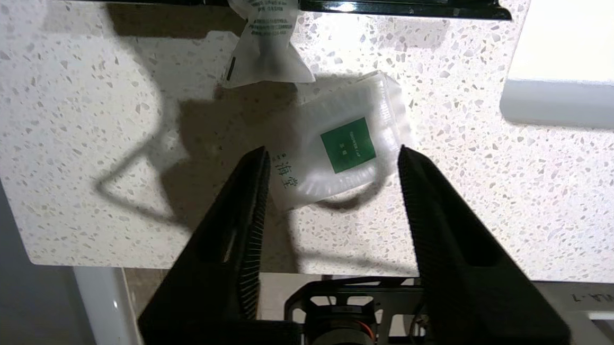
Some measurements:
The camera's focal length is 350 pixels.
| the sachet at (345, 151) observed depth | 8.5 in |
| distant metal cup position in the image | not in frame |
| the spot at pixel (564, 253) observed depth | 10.5 in |
